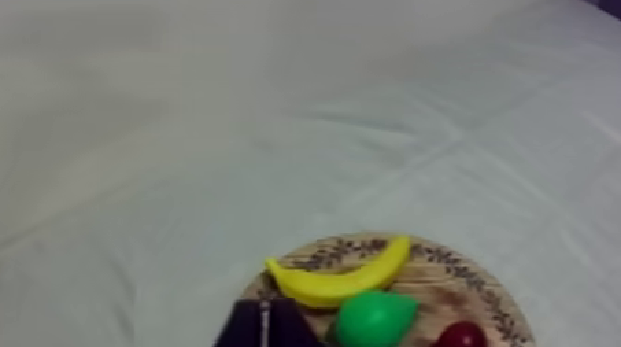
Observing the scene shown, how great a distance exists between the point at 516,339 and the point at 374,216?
230mm

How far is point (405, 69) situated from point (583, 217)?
0.398 meters

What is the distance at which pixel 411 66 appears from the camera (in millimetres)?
902

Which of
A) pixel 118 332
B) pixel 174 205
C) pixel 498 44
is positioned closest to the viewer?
pixel 118 332

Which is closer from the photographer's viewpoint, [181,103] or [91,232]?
[91,232]

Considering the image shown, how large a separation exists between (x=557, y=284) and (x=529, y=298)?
4.6 cm

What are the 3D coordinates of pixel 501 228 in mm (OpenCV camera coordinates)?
(241, 66, 635)

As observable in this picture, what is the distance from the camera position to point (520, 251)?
608 mm

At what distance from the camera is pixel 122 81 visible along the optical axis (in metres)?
0.606

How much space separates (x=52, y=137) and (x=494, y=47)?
800 millimetres

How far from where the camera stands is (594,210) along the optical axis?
0.660 meters

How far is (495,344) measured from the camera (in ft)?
1.663

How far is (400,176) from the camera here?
69.9 cm

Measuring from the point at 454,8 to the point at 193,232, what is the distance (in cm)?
64.8

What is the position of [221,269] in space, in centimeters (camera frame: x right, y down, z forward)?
(-9.9, 10.7, 58.2)

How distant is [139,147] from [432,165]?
0.393 metres

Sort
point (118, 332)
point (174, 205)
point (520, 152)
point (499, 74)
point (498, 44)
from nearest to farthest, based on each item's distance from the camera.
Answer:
point (118, 332)
point (174, 205)
point (520, 152)
point (499, 74)
point (498, 44)

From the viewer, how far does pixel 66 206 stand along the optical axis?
0.636 meters

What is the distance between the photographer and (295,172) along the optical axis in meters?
0.702

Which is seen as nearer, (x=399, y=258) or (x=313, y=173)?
(x=399, y=258)

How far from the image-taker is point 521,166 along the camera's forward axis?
721 millimetres

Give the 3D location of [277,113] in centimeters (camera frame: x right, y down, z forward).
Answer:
(-4.8, -9.0, 78.8)

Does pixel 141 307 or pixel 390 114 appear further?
pixel 390 114
